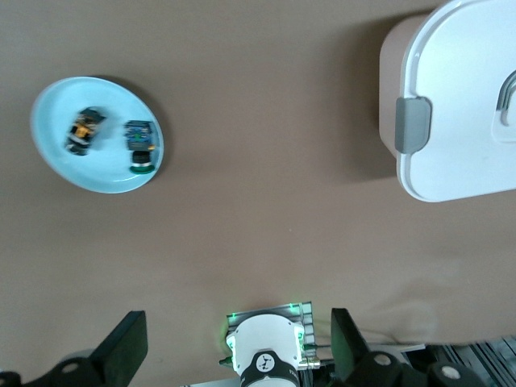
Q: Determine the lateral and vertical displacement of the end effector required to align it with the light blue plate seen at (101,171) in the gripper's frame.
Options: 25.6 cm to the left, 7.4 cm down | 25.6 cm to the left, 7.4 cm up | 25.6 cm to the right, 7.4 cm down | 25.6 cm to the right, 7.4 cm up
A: 25.6 cm to the left, 7.4 cm up
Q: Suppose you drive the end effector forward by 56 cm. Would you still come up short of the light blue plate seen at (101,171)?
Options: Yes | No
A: No
